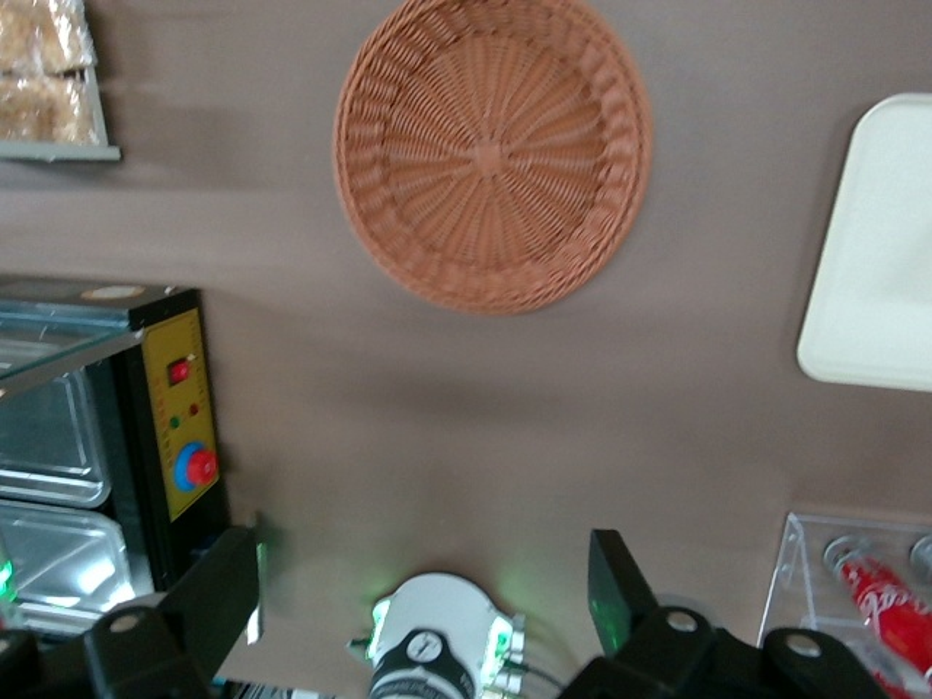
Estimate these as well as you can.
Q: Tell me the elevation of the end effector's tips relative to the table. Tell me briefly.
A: The tool tip's height over the table is 0.462 metres.
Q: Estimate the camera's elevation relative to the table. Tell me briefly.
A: The camera is 0.596 metres above the table.
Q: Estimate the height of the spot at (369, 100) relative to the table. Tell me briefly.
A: The spot at (369, 100) is 0.034 metres above the table.
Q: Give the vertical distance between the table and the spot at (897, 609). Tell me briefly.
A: Relative to the table, the height of the spot at (897, 609) is 0.128 metres.
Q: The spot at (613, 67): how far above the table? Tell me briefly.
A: Relative to the table, the height of the spot at (613, 67) is 0.044 metres.
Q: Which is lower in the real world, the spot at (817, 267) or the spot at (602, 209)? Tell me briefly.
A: Of the spot at (817, 267) and the spot at (602, 209), the spot at (817, 267) is lower.
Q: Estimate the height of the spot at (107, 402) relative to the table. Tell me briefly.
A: Relative to the table, the height of the spot at (107, 402) is 0.144 metres.
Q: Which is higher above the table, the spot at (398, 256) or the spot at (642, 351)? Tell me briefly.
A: The one that's higher is the spot at (398, 256).
